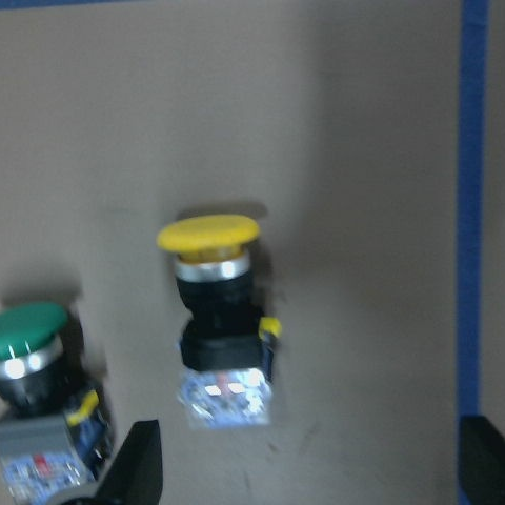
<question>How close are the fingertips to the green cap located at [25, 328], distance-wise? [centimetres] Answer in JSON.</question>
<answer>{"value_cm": 11.6}</answer>
